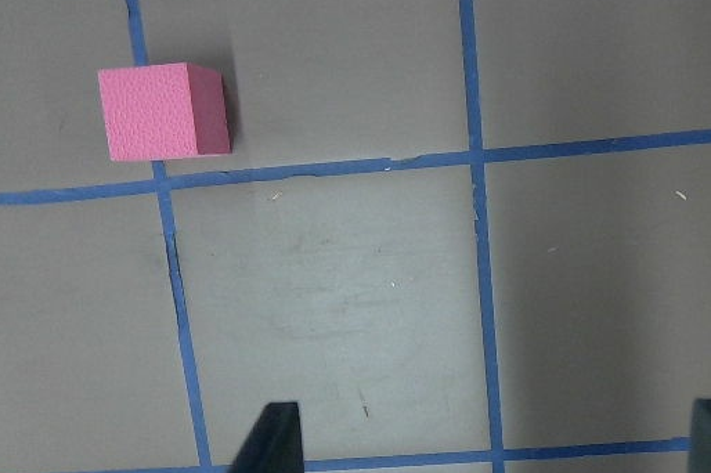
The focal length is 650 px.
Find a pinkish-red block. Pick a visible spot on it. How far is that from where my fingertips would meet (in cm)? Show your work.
Where the fingertips would meet: pixel (495, 410), depth ≈ 15.9 cm
Pinkish-red block: pixel (162, 111), depth ≈ 42.5 cm
Ahead = object depth - fingertip depth = 42.5 - 15.9 = 26.6 cm
Right of the fingertips ≈ -20.0 cm
Down from the fingertips ≈ -13.2 cm
Straight-line distance = √(ahead² + right² + down²) = √(26.6² + (-20.0)² + (-13.2)²) = 35.8 cm
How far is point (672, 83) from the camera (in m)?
0.459
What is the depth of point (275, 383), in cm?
51.8
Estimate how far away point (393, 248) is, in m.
0.492
